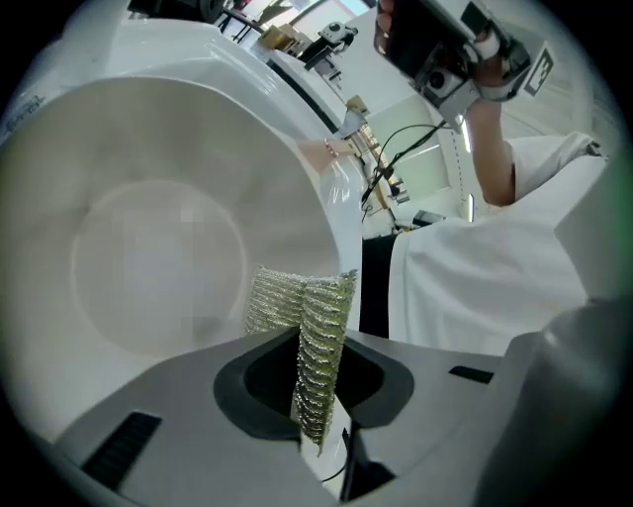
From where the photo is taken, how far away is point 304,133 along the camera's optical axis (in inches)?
7.80

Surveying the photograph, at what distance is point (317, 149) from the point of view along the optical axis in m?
0.176

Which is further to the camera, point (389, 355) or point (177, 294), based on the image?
point (177, 294)

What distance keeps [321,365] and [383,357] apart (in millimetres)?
39

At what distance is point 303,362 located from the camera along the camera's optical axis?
87mm

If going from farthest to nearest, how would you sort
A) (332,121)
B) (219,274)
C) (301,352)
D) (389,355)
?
(332,121) → (219,274) → (301,352) → (389,355)

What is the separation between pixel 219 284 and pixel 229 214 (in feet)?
0.269

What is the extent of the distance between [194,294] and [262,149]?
0.165 meters

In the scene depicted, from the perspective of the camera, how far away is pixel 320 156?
0.584ft

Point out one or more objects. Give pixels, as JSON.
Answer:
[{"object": "folded metallic mesh scrubber", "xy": [315, 337]}]

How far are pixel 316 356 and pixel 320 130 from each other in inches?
12.86

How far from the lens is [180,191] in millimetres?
125

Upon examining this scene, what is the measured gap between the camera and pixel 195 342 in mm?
106

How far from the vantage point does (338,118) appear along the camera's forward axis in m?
0.452

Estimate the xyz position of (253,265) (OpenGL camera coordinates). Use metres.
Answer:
(-0.071, -0.014, -0.170)

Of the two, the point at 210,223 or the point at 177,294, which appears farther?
the point at 210,223

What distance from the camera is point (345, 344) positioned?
0.251ft

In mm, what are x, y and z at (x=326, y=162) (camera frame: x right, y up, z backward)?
(18, 125, -184)
